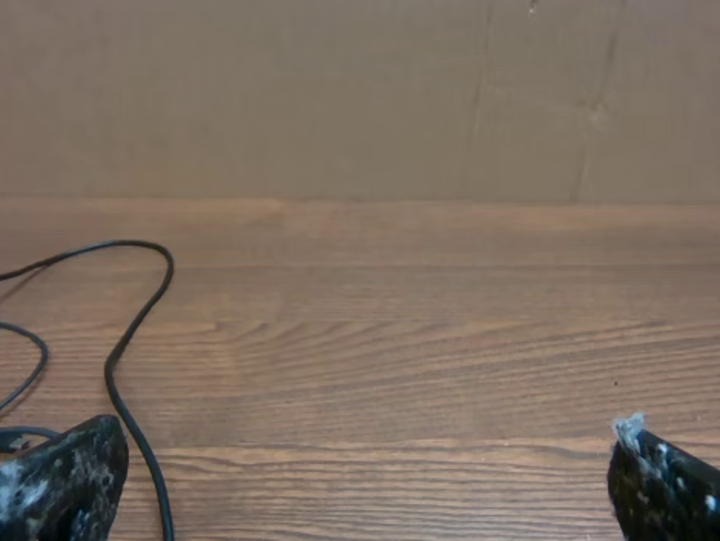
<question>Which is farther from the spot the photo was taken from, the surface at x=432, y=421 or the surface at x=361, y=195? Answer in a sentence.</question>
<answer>The surface at x=361, y=195 is further away.</answer>
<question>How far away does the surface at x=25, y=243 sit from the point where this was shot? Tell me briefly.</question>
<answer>Around 50.9 centimetres.</answer>
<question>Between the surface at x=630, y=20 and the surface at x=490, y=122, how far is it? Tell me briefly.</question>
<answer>Roughly 17.9 centimetres.</answer>
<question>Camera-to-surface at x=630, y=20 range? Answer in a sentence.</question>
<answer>I'd say 52.9 centimetres.</answer>
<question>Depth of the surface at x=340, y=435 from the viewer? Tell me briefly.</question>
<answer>30.5 centimetres from the camera.</answer>
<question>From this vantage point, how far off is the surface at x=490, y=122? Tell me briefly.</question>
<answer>About 57.8 centimetres from the camera.</answer>
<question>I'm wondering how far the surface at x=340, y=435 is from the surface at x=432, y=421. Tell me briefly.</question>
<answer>Straight line: 5.9 centimetres.</answer>
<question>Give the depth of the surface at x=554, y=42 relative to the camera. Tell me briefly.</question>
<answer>About 53.7 centimetres.</answer>
